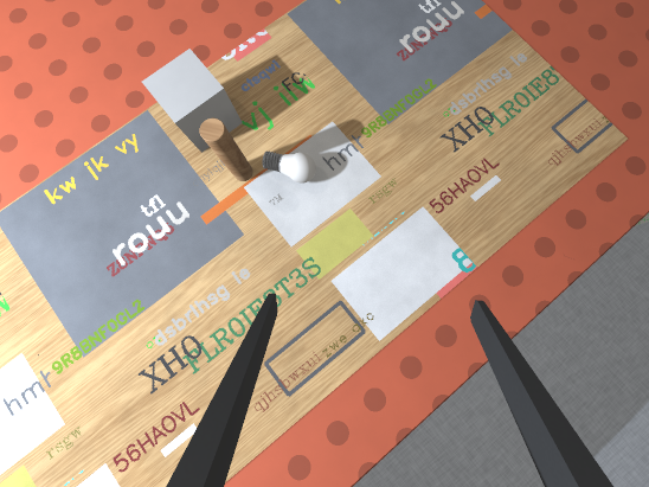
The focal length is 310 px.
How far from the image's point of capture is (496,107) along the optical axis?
0.31 metres

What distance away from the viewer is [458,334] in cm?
26.9

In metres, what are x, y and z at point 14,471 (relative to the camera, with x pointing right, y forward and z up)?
(-0.259, 0.268, -0.192)

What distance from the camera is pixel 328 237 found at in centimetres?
29.3

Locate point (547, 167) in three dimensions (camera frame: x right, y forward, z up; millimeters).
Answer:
(217, 294, 73)

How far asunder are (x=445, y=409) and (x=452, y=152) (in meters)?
0.94

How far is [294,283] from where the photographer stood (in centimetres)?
28.6

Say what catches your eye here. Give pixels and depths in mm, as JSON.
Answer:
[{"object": "bulb", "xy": [291, 165], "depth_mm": 282}, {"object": "cube", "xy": [191, 96], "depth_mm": 272}, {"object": "cylinder", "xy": [225, 148], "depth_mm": 249}]

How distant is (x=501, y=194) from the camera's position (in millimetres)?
292

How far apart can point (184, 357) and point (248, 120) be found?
23.3cm

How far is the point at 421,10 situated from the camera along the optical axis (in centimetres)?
33.7

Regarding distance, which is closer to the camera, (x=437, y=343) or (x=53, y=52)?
(x=437, y=343)

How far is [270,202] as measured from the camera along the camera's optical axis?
11.93 inches

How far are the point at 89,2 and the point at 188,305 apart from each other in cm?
35.3

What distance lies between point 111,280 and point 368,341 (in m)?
0.24

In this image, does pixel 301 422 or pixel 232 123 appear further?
pixel 232 123

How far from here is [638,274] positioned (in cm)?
101.1

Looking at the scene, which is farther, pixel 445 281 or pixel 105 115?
pixel 105 115
